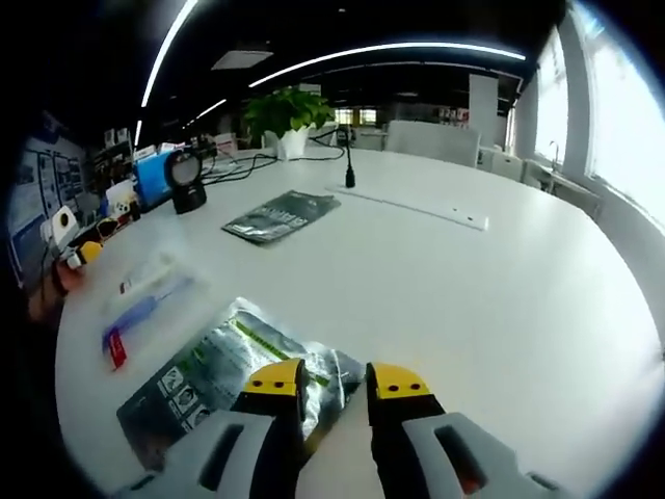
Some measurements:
> What's the camera's distance to the spot at pixel [288, 120]? Report lengths in centimetres. No need to be exact.
roughly 68 centimeters
> Depth of the white table near [500, 301] from the viewer? Report lengths in centimetres. No need to be exact.
roughly 16 centimeters
> Which one's further back, the silver pouch near [224, 370] or the spot at pixel [501, 254]?
the spot at pixel [501, 254]
> Which is closer to where the photo was taken from, the spot at pixel [237, 323] or the spot at pixel [410, 283]?
the spot at pixel [237, 323]
> The spot at pixel [233, 266] is it farther from camera than the spot at pixel [488, 105]?
nope
> distance camera the spot at pixel [269, 373]
Report lengths in centimetres. No need to be exact.
roughly 8 centimeters
